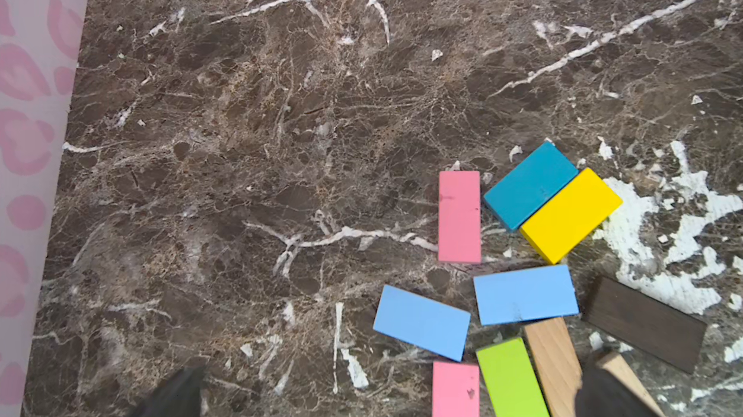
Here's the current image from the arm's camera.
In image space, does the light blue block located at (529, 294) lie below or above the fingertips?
Above.

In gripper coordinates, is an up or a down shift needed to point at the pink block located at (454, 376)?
Down.

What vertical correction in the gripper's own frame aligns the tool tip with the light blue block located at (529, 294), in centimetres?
9.6 centimetres down.

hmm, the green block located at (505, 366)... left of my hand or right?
Right.

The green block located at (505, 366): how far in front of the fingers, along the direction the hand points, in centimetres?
10.3 centimetres.

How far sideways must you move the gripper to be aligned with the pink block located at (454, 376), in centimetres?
4.1 centimetres right.

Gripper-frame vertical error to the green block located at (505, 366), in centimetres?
12.6 centimetres down.

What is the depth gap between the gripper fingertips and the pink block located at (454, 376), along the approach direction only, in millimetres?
103 millimetres.

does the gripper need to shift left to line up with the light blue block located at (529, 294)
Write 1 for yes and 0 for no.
0

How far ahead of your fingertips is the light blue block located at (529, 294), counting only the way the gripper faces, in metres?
0.129 metres.

